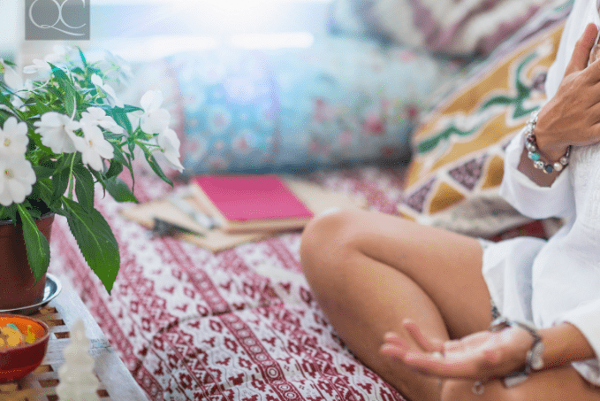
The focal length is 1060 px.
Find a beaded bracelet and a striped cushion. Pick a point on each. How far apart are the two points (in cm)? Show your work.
Beaded bracelet: pixel (530, 354), depth ≈ 119.7 cm
Striped cushion: pixel (482, 132), depth ≈ 180.8 cm
Difference in the image plane ≈ 27.7 cm
Depth difference = 180.8 − 119.7 = 61.1 cm
Distance = √(difference in the image plane² + depth difference²) = √(27.7² + 61.1²) = 67.1 cm
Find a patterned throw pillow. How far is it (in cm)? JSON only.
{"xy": [297, 103], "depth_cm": 193.8}
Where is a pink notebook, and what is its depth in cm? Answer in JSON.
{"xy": [252, 199], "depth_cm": 183.1}
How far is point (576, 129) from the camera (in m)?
1.334
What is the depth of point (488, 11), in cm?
202.0
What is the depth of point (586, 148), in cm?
135.4
